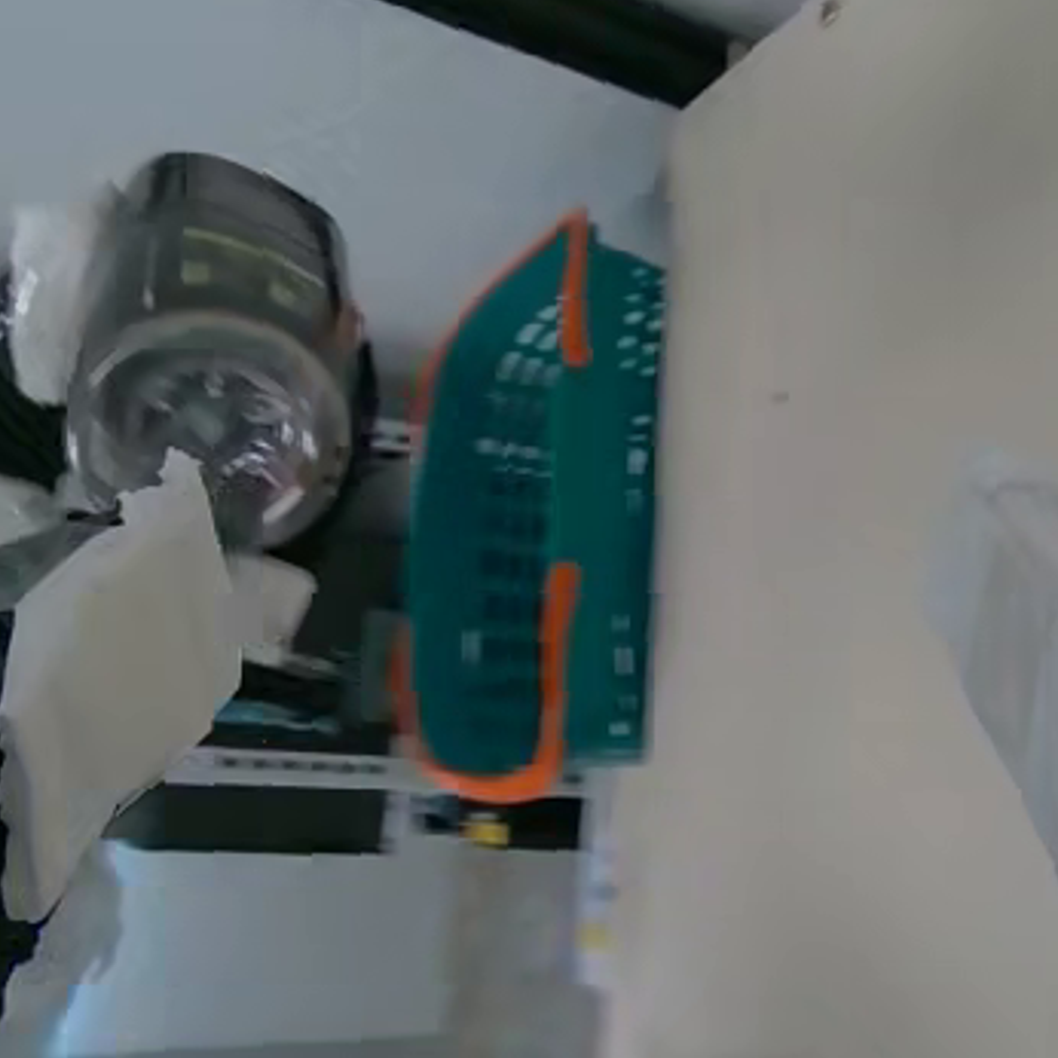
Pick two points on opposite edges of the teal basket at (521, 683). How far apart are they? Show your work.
Physical size ~ 38.3 cm
Edges: (515, 800), (550, 229)
Size in pixels = sqrt((550 - 515)**2 + (800 - 229)**2) = 572 px
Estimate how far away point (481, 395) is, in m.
0.972
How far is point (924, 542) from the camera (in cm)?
52.3
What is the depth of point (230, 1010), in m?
2.433
